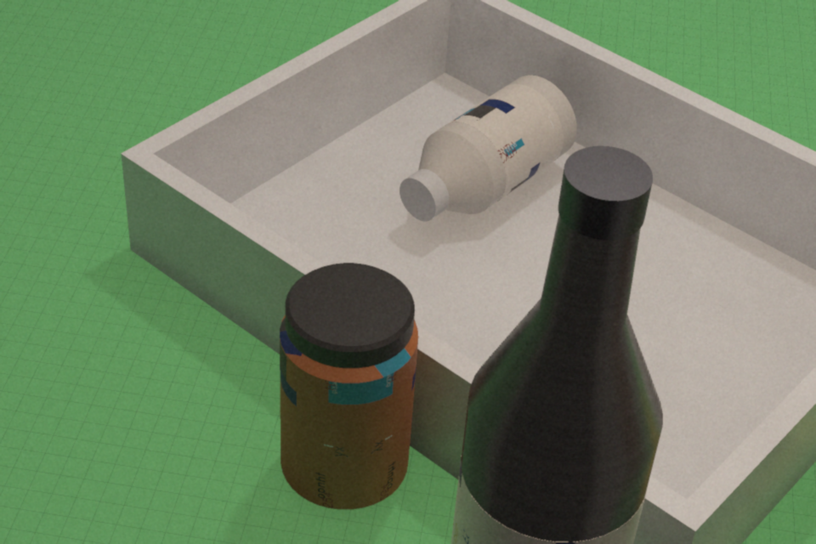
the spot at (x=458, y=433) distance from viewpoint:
75.1 cm
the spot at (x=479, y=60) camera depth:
102.5 cm
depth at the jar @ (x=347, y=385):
68.4 cm
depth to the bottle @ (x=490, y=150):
90.0 cm
